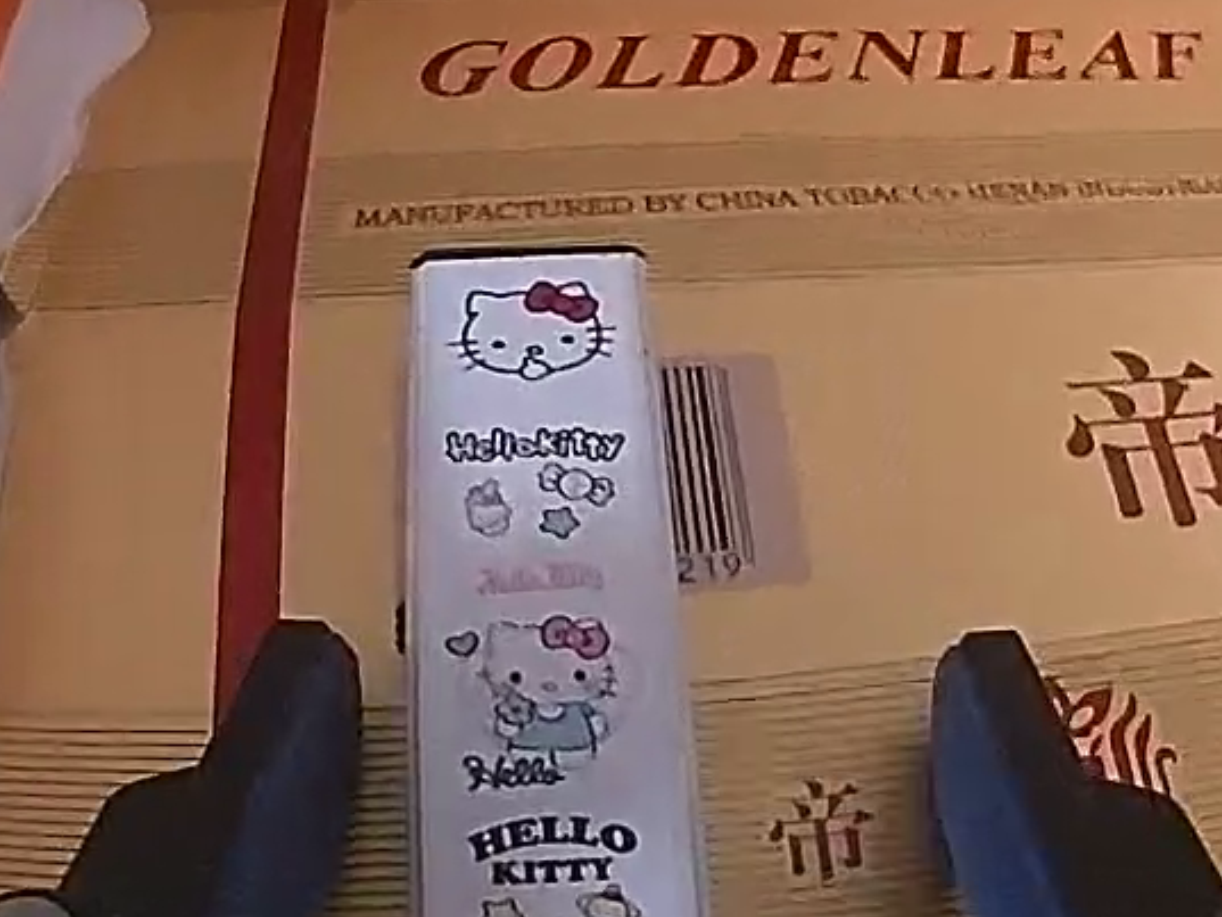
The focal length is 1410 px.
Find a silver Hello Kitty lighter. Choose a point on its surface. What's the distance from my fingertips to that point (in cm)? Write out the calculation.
Where the fingertips would meet: at (652, 664), depth ≈ 13.1 cm
Silver Hello Kitty lighter: at (563, 868), depth ≈ 10.6 cm
Forward = object depth - fingertip depth = 10.6 - 13.1 = -2.5 cm
Right of the fingertips ≈ -0.7 cm
Down from the fingertips ≈ 1.1 cm
Distance = sqrt(forward^2 + right^2 + down^2) = sqrt((-2.5)^2 + (-0.7)^2 + 1.1^2) = 2.8 cm
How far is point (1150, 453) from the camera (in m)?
0.15
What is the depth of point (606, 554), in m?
0.12
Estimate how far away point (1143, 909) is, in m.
0.08
